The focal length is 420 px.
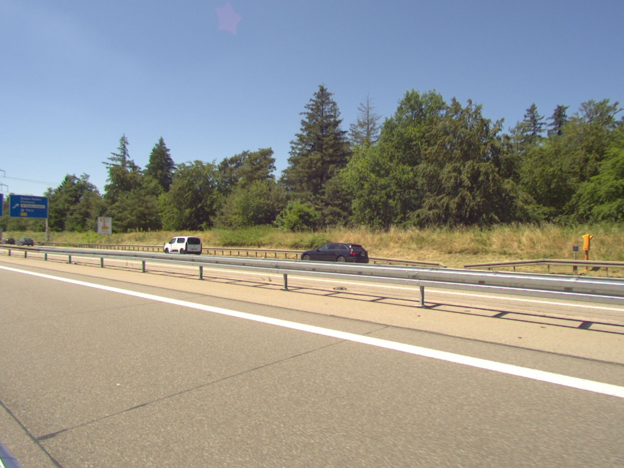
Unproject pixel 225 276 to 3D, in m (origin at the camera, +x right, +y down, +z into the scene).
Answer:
(-3.21, 1.53, 15.64)

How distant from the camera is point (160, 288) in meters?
11.6

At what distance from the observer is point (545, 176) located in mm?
42012

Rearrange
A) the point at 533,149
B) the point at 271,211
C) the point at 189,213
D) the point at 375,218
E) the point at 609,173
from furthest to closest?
1. the point at 189,213
2. the point at 271,211
3. the point at 533,149
4. the point at 375,218
5. the point at 609,173

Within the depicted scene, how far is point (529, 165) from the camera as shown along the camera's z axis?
158ft

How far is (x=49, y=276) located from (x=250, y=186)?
190 ft

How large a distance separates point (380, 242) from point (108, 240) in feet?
177

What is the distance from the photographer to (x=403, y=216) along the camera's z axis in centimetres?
4496

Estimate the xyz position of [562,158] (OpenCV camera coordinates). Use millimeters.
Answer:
(25949, -7577, 42958)

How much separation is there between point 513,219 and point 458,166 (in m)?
7.26

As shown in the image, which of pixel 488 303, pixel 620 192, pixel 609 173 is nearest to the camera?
pixel 488 303

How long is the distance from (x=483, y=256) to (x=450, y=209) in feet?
51.0

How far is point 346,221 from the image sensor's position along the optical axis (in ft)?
179

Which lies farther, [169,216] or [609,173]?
[169,216]

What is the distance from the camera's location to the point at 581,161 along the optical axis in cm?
3833

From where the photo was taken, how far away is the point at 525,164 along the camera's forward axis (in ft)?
155

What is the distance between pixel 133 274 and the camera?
1628 centimetres

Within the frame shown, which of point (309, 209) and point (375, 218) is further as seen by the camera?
point (309, 209)

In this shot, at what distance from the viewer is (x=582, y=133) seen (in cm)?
4038

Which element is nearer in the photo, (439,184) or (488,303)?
(488,303)

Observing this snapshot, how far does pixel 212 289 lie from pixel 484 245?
72.6ft

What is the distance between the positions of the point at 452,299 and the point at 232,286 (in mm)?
6095

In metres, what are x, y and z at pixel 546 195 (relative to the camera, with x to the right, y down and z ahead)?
(22.79, -3.65, 40.42)
